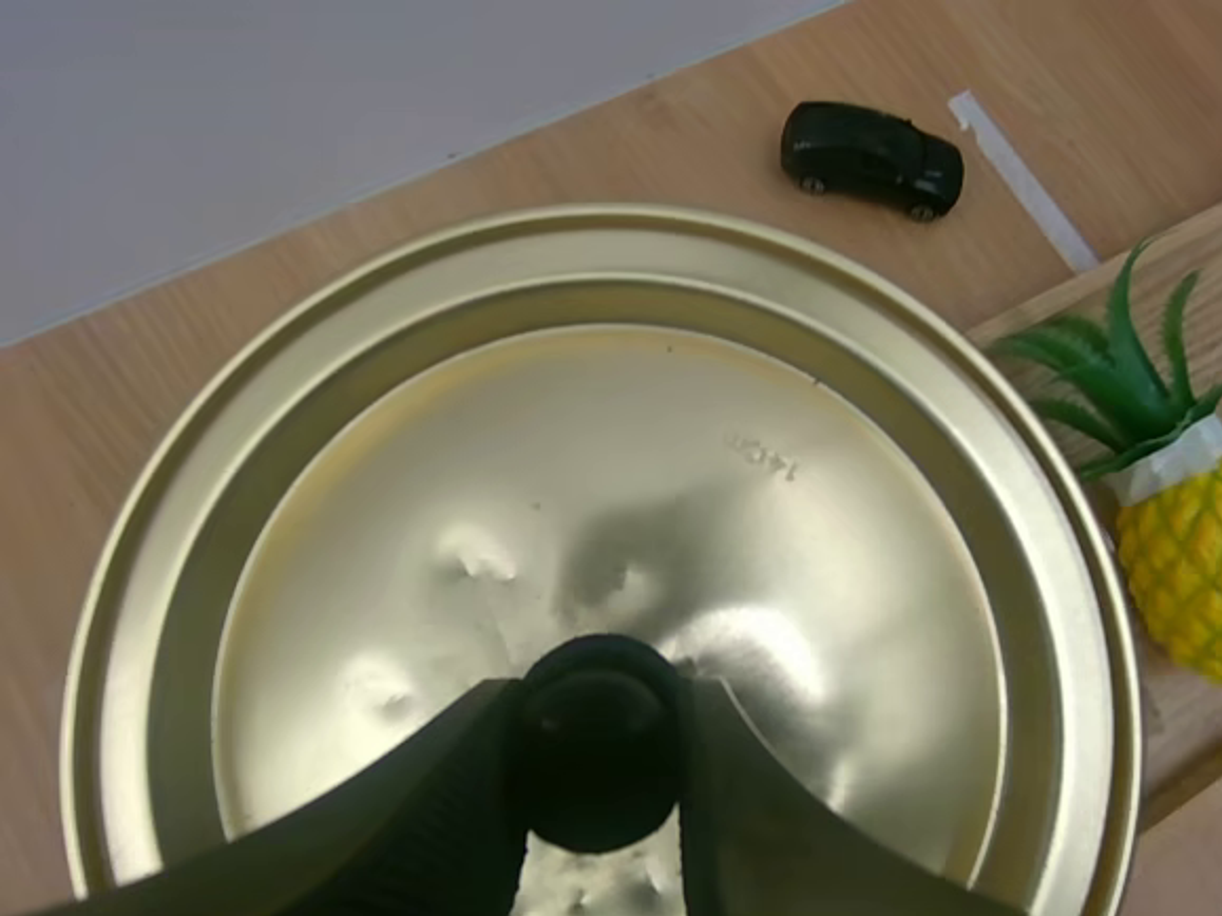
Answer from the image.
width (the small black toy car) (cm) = 2.9
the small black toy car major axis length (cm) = 6.7
